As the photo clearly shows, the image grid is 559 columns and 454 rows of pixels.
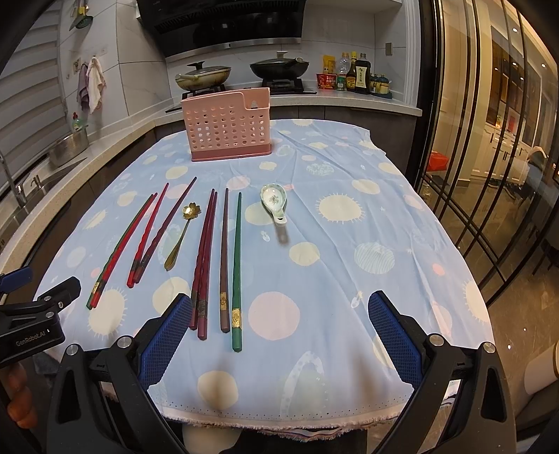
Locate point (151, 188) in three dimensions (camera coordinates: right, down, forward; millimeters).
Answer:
(-253, -78, 376)

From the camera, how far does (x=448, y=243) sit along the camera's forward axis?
0.794 ft

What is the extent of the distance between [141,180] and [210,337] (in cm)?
39.9

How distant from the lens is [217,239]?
263 mm

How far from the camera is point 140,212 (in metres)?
0.316

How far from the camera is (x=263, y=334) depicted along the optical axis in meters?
0.171

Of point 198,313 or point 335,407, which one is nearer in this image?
point 335,407

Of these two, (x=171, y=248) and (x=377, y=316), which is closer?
(x=377, y=316)

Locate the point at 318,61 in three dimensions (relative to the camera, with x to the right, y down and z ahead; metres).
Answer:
(0.256, -1.115, 1.139)

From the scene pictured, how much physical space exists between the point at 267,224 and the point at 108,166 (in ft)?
2.159

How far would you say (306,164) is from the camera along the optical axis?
408 mm

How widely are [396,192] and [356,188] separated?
2.92 inches

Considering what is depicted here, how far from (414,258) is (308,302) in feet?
0.467

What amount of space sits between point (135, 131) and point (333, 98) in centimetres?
85.0

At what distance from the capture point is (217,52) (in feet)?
3.452

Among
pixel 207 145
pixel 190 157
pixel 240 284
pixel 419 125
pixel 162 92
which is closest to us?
pixel 240 284

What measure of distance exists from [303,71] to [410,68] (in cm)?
59.3

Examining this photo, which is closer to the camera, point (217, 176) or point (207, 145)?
point (217, 176)

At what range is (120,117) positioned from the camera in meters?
0.771

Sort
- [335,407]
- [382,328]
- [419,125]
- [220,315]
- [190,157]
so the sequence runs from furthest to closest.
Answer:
[419,125] → [190,157] → [220,315] → [335,407] → [382,328]

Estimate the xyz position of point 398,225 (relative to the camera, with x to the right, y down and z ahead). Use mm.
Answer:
(165, -3, 271)

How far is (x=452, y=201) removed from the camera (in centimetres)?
79.2

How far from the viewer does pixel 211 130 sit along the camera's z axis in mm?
411
